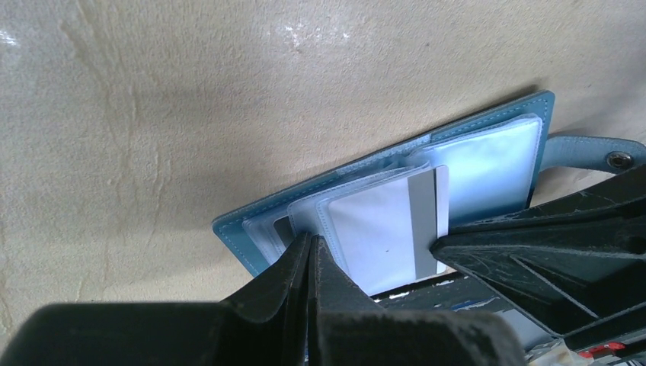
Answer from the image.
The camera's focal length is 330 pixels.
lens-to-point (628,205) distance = 14 cm
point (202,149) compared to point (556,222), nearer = point (202,149)
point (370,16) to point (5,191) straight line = 12 cm
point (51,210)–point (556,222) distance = 21 cm
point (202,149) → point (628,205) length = 18 cm
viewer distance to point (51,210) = 11 cm
